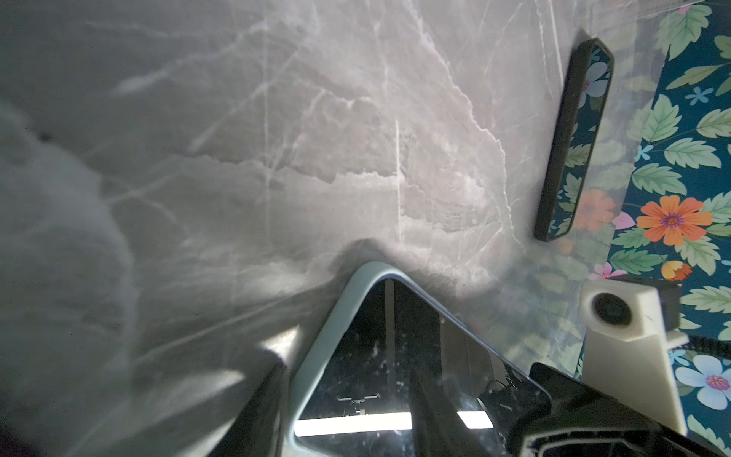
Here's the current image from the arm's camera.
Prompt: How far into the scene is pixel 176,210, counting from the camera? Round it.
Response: 7 cm.

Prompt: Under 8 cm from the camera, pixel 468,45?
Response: No.

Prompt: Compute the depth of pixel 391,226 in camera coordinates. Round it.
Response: 12 cm.

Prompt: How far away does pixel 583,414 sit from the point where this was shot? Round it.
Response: 15 cm.

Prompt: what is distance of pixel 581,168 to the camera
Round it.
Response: 22 cm.

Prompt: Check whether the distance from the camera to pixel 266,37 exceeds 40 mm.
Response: Yes.

